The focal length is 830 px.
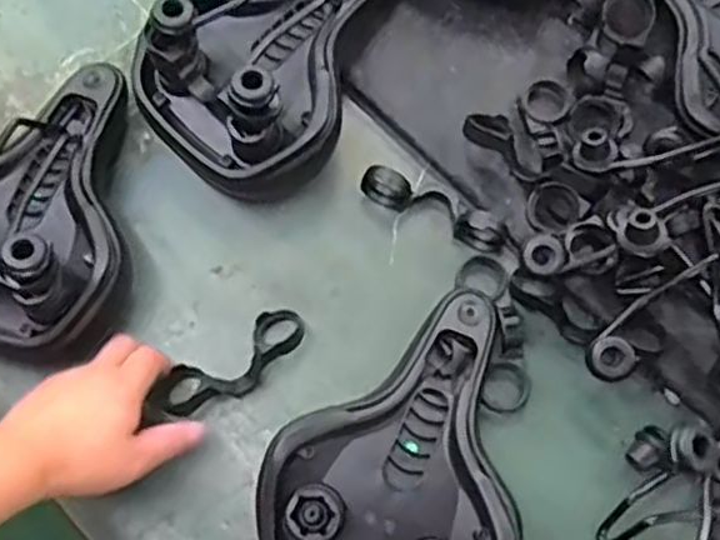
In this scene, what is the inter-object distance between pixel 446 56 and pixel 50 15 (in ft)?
1.185

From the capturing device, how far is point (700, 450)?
568mm

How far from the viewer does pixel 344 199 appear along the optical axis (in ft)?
2.339

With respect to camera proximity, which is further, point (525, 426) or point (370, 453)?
point (525, 426)

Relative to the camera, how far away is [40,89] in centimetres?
74.0

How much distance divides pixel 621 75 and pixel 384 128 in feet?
0.666

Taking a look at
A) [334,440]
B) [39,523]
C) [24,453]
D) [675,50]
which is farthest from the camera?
[39,523]

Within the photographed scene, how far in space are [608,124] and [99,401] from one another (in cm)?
46.0

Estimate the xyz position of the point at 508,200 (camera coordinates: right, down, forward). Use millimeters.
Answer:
(123, -58, 693)

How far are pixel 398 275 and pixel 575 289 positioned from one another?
0.144 metres

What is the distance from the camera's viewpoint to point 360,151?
0.728 metres

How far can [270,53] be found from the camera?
2.212 ft

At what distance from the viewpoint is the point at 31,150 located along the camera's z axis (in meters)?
0.660

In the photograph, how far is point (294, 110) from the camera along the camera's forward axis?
0.673 metres

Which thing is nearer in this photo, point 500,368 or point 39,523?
point 500,368

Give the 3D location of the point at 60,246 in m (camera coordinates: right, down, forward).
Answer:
(-0.240, -0.019, 0.654)

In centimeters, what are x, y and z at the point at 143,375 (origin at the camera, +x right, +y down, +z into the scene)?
(-15.8, 7.7, 59.8)

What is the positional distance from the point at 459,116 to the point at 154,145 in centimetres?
26.8

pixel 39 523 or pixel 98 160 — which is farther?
pixel 39 523

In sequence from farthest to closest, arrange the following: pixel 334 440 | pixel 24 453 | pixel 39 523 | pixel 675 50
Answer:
pixel 39 523, pixel 675 50, pixel 334 440, pixel 24 453

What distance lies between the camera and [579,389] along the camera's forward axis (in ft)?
2.173

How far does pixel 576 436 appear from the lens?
0.659 meters

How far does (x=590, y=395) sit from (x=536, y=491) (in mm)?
87
